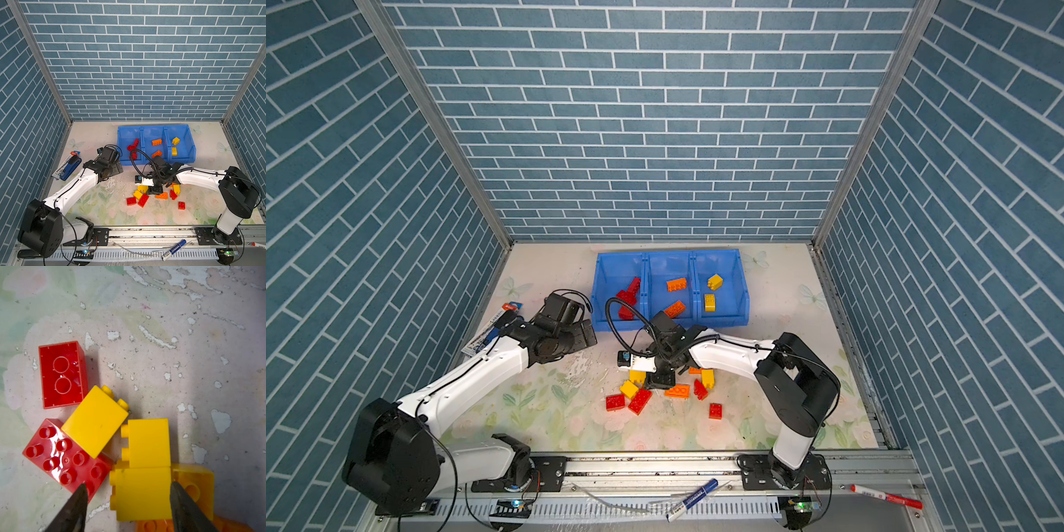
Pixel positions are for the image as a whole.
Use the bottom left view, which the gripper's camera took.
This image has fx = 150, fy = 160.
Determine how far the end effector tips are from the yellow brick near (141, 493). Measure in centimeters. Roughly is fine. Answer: roughly 2 cm
